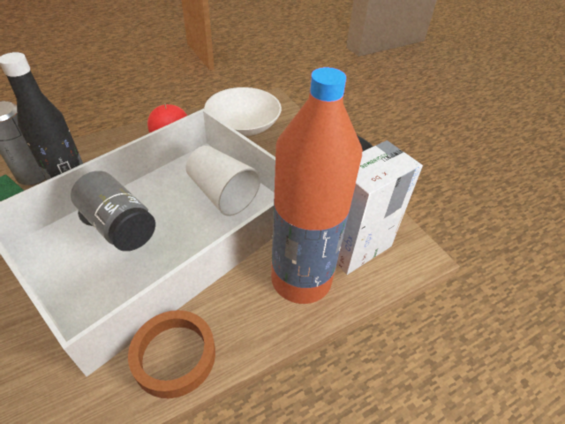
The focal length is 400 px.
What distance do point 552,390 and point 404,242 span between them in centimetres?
104.3

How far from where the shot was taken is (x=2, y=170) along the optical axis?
2.308ft

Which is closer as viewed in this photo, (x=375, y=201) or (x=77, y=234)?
(x=375, y=201)

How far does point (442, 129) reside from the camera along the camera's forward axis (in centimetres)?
220.7

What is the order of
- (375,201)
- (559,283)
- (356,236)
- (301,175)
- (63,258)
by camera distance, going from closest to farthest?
1. (301,175)
2. (375,201)
3. (356,236)
4. (63,258)
5. (559,283)

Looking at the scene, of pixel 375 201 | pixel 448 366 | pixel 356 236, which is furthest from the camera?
pixel 448 366

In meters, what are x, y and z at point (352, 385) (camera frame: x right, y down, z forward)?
(0.218, 0.538, 1.244)

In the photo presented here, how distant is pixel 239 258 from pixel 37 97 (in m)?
0.351

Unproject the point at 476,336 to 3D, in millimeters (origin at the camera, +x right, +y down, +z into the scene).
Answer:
(664, 425, 1375)

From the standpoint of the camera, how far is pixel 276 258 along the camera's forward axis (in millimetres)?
507

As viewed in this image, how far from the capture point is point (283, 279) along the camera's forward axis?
1.710ft

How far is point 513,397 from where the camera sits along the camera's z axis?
124.1 centimetres

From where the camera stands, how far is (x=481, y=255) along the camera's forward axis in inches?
63.59

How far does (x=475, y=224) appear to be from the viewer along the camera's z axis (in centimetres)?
172.9

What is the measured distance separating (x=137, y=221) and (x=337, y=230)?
0.843ft

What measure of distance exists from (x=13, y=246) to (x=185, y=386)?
352 millimetres

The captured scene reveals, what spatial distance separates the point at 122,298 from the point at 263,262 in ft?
0.652

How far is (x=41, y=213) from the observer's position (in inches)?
23.63

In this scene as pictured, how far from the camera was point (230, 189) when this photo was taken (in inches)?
26.50

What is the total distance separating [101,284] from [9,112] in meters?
0.295

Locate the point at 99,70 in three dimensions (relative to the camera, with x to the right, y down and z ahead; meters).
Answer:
(-1.137, -0.879, 2.489)

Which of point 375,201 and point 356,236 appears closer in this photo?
point 375,201

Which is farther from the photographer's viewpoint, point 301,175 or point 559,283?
point 559,283
